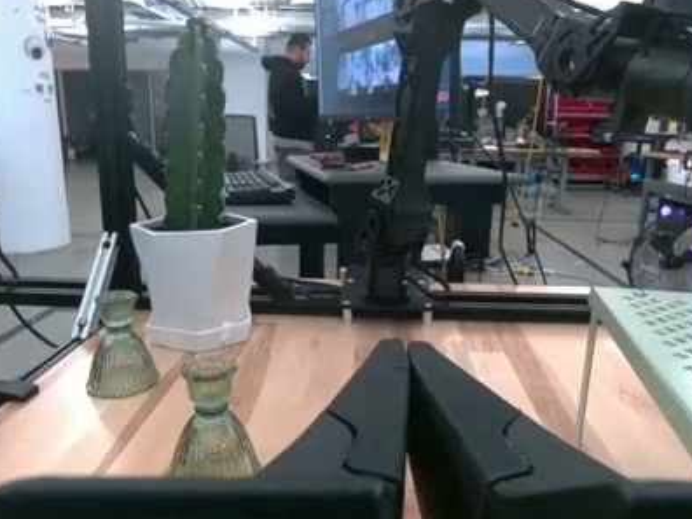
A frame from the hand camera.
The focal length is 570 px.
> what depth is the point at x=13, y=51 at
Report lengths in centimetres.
347.1 cm
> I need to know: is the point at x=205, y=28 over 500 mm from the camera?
Yes
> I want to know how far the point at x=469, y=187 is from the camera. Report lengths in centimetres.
128.5 cm
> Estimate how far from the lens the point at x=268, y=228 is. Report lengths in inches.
45.4 in
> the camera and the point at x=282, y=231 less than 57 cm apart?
No
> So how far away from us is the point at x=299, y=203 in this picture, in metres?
1.275 m
